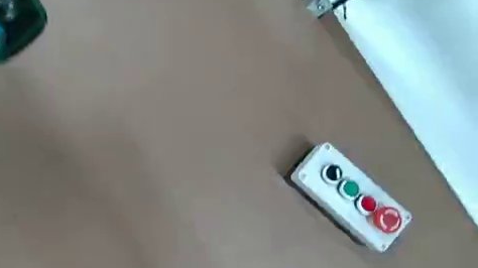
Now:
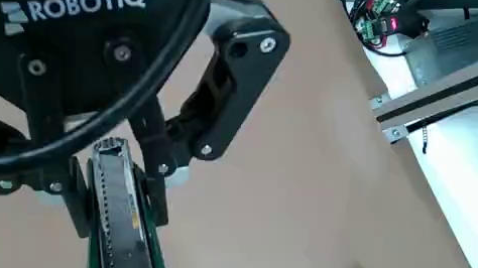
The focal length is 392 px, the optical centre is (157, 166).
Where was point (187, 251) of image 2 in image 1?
[139, 143]
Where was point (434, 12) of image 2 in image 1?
out of view
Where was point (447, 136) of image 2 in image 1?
[371, 4]
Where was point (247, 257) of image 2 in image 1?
[195, 141]
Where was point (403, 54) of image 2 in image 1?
out of view
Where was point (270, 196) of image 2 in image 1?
[209, 84]
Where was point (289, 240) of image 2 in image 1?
[232, 120]
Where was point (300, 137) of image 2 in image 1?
[230, 25]
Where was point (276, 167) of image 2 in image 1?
[211, 56]
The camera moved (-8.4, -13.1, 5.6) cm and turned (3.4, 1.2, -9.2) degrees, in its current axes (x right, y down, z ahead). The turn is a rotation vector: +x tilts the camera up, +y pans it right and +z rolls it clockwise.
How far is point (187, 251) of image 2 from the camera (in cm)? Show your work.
In image 1: (139, 143)
Lens distortion: small
Corrected for the turn = (139, 143) rotated by (-3.4, -1.2, 9.2) degrees = (133, 163)
Parallax in y = 163 − 251 = -88 px
Pixels from centre = 163 − 166 = -3 px
Depth = (focal length × move down − pixels from centre × move ahead) / parallax = (392 × (-13.1) − (-3) × 5.6) / (-88) = (-5135.2 − (-16.8)) / (-88) = -5118.4 / (-88) = 58.2 cm
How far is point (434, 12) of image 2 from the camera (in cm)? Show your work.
In image 1: out of view, so can't triangulate
Depth by eye ≈ 66.4 cm
